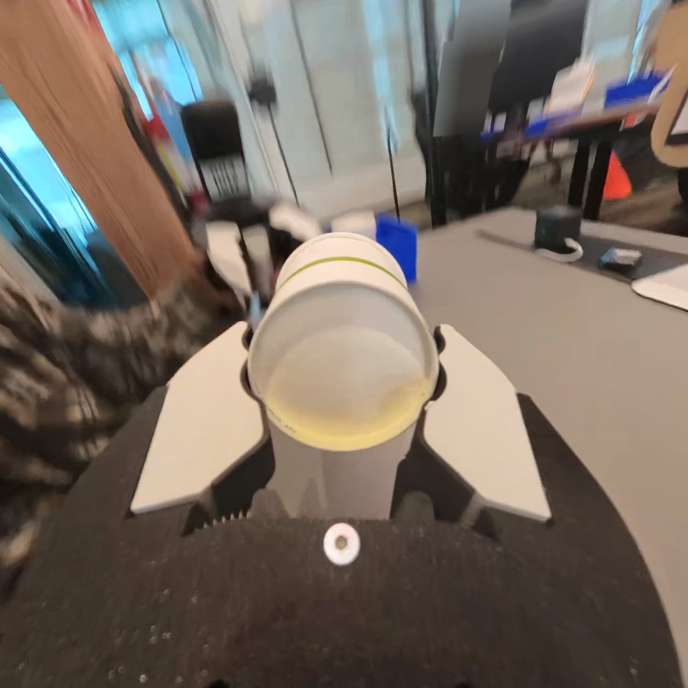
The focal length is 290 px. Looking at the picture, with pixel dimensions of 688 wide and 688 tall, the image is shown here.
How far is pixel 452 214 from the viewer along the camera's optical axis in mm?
2941

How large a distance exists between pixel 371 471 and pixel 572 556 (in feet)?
0.770

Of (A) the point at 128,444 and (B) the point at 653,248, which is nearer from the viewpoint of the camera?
(A) the point at 128,444

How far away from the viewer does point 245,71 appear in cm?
389.7

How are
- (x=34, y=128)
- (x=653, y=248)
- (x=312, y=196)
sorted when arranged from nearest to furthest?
(x=653, y=248), (x=34, y=128), (x=312, y=196)

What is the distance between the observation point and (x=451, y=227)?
2.629ft

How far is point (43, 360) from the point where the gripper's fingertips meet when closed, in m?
0.388

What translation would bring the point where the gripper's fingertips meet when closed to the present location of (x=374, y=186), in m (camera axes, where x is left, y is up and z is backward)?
(-0.531, 2.693, -4.797)

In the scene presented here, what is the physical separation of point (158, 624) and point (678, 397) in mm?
391

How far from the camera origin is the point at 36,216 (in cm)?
328.2

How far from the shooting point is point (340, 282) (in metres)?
0.083

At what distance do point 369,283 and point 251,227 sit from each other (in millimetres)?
230

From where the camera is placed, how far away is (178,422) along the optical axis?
0.075m

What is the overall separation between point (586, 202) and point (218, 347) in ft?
9.362

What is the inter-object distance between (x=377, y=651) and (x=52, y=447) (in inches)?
15.78

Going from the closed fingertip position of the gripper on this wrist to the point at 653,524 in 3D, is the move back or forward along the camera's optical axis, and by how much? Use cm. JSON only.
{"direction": "forward", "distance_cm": 4.9}

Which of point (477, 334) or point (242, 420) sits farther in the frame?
point (477, 334)

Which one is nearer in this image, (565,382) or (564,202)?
(565,382)

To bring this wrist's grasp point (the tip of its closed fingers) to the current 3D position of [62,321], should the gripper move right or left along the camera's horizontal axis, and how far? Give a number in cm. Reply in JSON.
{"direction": "left", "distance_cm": 35.7}

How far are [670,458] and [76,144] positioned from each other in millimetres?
1025

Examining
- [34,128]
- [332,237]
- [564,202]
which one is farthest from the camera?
[564,202]

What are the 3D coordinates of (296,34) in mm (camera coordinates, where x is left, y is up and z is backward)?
(642, 4159, -3875)

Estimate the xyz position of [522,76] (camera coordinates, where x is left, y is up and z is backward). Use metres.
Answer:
(-2.082, 3.112, -3.358)

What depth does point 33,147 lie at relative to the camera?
3294 mm

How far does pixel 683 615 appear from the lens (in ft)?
0.520

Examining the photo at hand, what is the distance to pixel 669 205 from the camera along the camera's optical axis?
91.70 inches

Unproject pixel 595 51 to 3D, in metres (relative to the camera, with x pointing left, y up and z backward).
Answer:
(-3.934, 4.579, -4.517)
